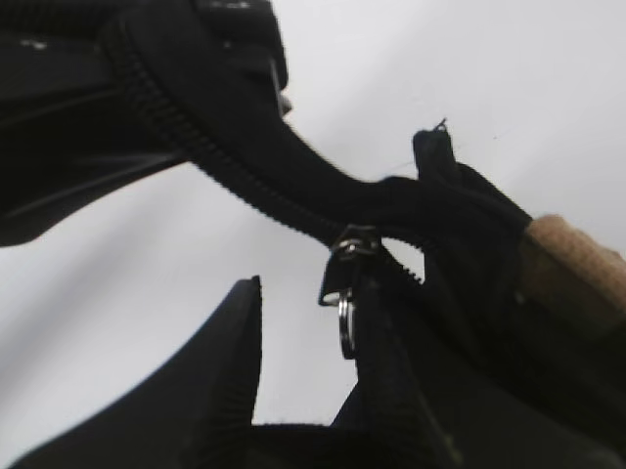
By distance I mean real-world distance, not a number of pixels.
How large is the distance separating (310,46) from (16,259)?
0.885 ft

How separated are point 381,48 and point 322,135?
7.4 cm

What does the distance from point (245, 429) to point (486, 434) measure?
0.053m

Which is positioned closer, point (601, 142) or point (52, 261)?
point (601, 142)

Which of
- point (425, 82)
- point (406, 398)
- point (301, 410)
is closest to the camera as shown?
point (406, 398)

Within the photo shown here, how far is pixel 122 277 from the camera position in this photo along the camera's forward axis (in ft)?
1.071

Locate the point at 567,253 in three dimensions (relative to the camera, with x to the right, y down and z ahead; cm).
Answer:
(5.4, 0.8, 10.3)

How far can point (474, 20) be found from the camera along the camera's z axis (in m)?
0.313

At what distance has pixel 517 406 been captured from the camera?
2.68 inches

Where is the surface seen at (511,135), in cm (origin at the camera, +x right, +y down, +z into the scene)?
(11.2, -4.7, 27.6)

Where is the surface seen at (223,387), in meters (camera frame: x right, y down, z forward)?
(-0.014, 0.026, 0.074)

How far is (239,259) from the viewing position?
0.303 meters

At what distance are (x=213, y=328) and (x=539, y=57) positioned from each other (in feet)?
0.904

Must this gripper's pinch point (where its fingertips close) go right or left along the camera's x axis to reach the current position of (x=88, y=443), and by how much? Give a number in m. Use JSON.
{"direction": "left", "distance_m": 0.026}

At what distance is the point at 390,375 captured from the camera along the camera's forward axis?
0.278ft

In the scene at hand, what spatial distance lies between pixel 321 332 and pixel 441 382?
19.7 centimetres

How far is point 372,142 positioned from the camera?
0.303 metres

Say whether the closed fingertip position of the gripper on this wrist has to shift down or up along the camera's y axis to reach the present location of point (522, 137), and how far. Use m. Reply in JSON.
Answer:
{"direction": "up", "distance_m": 0.070}

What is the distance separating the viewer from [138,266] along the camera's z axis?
12.83 inches

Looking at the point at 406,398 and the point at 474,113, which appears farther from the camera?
the point at 474,113

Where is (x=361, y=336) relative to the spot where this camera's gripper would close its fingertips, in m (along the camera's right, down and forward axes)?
(0.012, 0.002, -0.010)

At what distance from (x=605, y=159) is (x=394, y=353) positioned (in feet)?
0.741

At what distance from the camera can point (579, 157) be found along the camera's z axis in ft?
0.849

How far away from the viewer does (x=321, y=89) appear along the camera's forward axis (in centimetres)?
33.1

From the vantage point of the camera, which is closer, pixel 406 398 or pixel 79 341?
pixel 406 398

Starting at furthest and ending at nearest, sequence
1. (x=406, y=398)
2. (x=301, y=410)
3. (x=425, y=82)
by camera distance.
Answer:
1. (x=425, y=82)
2. (x=301, y=410)
3. (x=406, y=398)

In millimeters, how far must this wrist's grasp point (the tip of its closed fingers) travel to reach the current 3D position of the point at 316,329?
152
